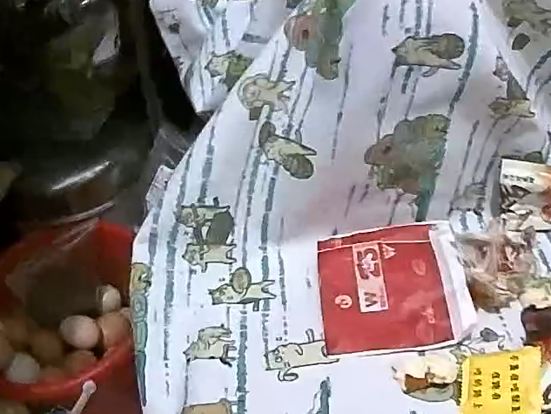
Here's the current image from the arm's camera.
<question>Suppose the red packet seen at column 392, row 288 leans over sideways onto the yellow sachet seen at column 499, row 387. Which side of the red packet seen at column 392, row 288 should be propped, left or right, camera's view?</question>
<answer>right</answer>
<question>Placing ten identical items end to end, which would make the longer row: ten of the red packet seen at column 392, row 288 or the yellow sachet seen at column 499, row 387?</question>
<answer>the red packet</answer>
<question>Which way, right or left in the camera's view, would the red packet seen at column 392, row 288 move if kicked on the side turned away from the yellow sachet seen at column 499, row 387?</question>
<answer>right</answer>
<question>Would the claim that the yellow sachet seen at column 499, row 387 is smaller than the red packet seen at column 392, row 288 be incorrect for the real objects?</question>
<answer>no</answer>
